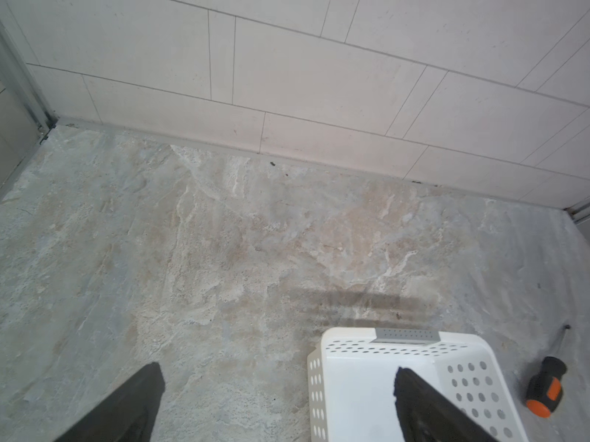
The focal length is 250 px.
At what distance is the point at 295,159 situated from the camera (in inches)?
20.21

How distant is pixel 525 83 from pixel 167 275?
0.600 meters

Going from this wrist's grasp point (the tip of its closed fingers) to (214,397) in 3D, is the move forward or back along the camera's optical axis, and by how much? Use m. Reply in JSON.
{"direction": "forward", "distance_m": 0.172}

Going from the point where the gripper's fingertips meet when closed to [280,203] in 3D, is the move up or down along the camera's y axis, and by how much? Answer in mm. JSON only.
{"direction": "up", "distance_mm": 81}

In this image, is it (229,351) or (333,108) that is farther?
(333,108)

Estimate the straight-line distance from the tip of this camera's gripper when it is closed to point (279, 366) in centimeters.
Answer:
23.3

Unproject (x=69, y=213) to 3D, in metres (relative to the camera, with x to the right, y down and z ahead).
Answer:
(-0.317, -0.009, 0.330)

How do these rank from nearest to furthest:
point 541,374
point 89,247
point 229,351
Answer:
point 229,351 → point 89,247 → point 541,374

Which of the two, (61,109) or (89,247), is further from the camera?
(61,109)

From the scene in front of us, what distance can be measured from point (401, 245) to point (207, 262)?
32.5 centimetres

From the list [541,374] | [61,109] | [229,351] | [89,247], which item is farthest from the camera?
[61,109]

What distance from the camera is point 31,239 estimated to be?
0.987 feet

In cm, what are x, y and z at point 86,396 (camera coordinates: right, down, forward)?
(-21.5, 17.0, 23.8)

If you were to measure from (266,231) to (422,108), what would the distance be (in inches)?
12.92

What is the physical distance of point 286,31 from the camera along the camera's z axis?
348mm

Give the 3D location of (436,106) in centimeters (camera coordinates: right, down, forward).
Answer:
(23.6, -18.0, 43.8)

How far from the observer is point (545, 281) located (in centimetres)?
47.6

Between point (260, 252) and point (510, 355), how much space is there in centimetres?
39.7

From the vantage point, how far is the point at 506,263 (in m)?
0.475

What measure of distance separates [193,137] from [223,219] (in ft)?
0.632

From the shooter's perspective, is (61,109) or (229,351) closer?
(229,351)

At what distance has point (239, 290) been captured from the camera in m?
0.331

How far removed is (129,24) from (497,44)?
1.674 ft

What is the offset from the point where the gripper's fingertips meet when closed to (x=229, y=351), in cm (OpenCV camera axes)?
(-7.3, 9.4, 19.9)

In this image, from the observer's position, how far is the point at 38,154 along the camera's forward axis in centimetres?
36.7

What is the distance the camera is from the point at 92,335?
0.265 metres

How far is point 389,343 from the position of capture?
0.972 feet
